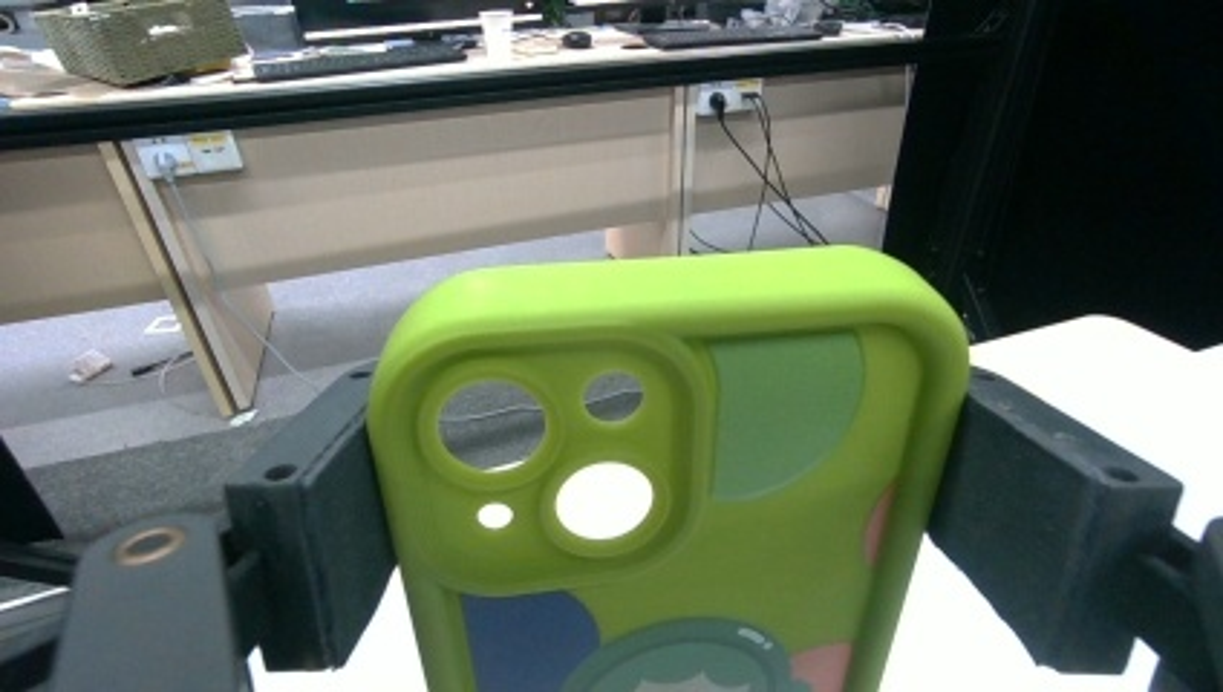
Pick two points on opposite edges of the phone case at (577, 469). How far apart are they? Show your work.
True span: about 7.2 cm
Opposite edges: (379, 469), (938, 469)
Span in pixels = 938 - 379 = 559 px
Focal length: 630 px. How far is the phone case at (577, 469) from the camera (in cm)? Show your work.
Depth = focal length * true span / span in pixels = 630 * 7.2 / 559 = 8.1 cm
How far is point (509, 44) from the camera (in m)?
1.427
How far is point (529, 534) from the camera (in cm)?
8.0
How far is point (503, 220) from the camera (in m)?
1.548
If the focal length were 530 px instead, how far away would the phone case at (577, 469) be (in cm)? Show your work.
Depth = focal length * true span / span in pixels = 530 * 7.2 / 559 = 6.8 cm
